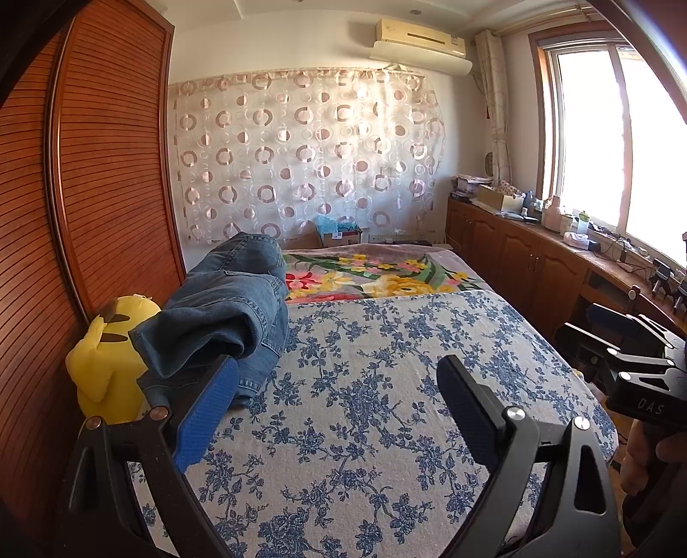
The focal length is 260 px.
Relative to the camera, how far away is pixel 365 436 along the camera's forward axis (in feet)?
0.818

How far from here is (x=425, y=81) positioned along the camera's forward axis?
5.023 feet

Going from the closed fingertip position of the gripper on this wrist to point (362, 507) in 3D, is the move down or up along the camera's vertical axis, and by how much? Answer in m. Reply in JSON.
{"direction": "down", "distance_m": 0.161}

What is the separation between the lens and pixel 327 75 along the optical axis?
146.3 cm

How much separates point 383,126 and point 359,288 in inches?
55.59

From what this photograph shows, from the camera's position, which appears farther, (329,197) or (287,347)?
(329,197)

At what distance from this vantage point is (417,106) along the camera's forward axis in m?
1.632

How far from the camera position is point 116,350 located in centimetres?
42.9

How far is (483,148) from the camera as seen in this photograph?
1.830m

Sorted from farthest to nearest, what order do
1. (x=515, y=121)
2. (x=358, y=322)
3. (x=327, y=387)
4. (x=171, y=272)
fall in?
(x=515, y=121), (x=171, y=272), (x=358, y=322), (x=327, y=387)

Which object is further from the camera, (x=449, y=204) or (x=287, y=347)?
(x=449, y=204)

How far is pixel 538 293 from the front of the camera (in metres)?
1.186

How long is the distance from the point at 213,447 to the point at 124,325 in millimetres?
467

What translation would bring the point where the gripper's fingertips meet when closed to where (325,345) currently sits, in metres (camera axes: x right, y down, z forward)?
(-0.017, 0.048, 0.253)

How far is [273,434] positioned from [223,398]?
0.193m

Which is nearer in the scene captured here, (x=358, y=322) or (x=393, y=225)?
(x=358, y=322)

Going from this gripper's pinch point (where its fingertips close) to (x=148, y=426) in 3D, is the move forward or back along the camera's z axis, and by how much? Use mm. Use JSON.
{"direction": "back", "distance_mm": 71}

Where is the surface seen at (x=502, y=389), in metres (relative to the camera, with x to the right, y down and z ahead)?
(0.221, 0.134, 0.287)

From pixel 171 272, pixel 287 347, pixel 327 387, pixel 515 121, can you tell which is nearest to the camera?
pixel 327 387

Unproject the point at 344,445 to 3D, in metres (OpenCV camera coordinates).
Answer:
(0.007, 0.162, 0.240)

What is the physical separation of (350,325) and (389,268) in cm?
83.4

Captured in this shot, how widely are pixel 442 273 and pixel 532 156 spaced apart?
1.373m

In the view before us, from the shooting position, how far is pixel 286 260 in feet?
4.173

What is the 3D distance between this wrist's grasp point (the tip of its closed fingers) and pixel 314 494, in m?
0.166

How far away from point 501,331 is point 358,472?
33.7 cm

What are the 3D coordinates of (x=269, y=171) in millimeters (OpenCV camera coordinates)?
(-496, -853, 1742)

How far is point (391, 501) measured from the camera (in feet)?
0.590
